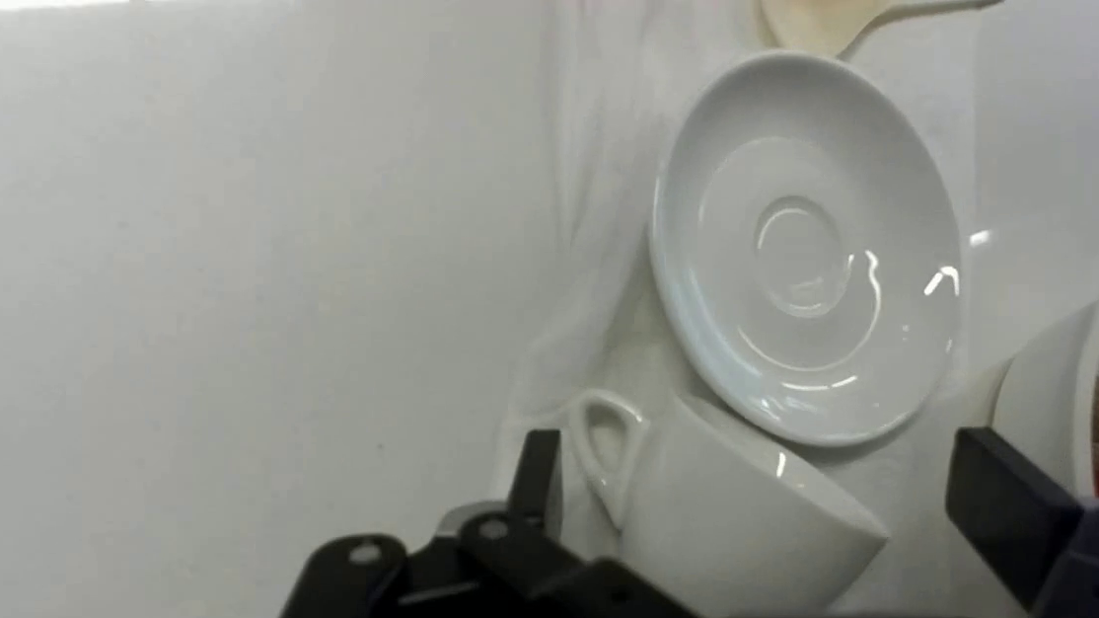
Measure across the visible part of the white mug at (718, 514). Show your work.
True size ≈ 8.1 cm
Edge pixels: (567, 414), (837, 594)
Apparent size = √((837 - 567)² + (594 - 414)²) = 324 px
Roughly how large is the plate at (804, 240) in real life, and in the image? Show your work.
True size ≈ 11.7 cm
Edge pixels: (720, 77), (894, 427)
Apparent size = √((894 - 720)² + (427 - 77)²) = 391 px
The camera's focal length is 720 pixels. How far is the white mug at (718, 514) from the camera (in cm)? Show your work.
Depth = focal length × true size / apparent size = 720 × 8.1 / 324 = 18.0 cm
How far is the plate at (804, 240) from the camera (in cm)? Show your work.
Depth = focal length × true size / apparent size = 720 × 11.7 / 391 = 21.5 cm
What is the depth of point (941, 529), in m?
0.25
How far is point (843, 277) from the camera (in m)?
0.23
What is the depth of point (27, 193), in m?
0.15
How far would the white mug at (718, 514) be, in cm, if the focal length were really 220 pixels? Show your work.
Depth = focal length × true size / apparent size = 220 × 8.1 / 324 = 5.5 cm
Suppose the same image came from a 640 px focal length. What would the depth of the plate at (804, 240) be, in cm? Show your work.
Depth = focal length × true size / apparent size = 640 × 11.7 / 391 = 19.2 cm
